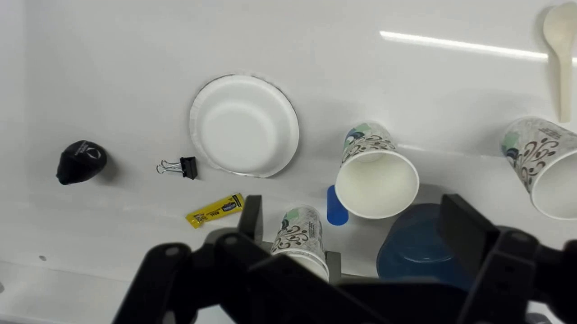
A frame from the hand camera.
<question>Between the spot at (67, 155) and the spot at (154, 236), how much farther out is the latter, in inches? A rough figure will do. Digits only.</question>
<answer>5</answer>
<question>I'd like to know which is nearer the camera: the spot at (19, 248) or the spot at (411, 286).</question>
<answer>spot at (411, 286)</answer>
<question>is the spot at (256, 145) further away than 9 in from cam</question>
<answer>Yes.</answer>
